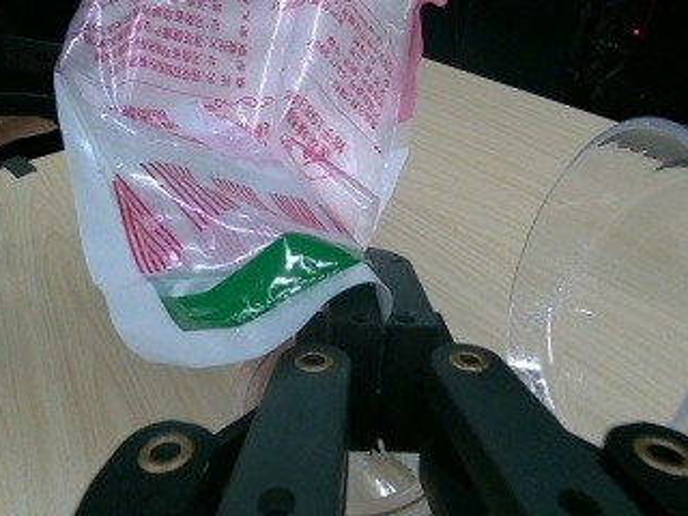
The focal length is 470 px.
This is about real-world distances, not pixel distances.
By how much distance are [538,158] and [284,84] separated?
1.285 ft

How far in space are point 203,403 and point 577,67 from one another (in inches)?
71.35

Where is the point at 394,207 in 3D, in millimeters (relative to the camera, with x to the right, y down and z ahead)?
(41, -42, 391)

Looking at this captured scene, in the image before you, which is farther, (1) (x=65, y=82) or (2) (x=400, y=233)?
(2) (x=400, y=233)

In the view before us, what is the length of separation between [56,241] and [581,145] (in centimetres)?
48.5

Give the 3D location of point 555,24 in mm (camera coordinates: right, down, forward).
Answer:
(617, -683, 1388)

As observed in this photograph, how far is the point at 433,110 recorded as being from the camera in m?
0.534

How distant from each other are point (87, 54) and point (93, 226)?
0.129 ft

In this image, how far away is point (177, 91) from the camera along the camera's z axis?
0.101m

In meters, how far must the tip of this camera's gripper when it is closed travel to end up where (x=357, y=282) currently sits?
0.024

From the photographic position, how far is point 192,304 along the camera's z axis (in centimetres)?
8.2

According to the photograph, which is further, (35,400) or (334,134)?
(35,400)

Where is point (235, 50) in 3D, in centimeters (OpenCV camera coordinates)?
(-2.4, -4.6, 10.3)

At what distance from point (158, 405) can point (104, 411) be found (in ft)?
0.097

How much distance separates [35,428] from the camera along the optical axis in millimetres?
243

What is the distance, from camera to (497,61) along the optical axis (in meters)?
1.506

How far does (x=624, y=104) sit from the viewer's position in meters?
1.790

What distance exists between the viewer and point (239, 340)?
0.081 m

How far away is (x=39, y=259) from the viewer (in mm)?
351

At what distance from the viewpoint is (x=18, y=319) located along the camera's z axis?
303 mm

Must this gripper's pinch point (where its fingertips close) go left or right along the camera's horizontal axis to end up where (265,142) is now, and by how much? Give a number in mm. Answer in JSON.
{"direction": "left", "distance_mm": 22}

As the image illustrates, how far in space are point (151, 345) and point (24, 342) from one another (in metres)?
0.270

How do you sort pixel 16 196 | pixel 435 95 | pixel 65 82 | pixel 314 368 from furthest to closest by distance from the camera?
pixel 435 95 → pixel 16 196 → pixel 65 82 → pixel 314 368

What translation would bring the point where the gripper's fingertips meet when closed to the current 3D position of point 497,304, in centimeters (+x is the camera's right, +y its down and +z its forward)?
(9.6, 2.4, 19.5)

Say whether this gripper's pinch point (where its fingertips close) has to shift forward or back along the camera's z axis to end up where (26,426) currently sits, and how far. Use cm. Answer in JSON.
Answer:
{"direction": "forward", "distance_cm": 13.1}

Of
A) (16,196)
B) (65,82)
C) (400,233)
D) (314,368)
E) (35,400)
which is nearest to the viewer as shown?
(314,368)

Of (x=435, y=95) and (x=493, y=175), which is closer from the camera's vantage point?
(x=493, y=175)
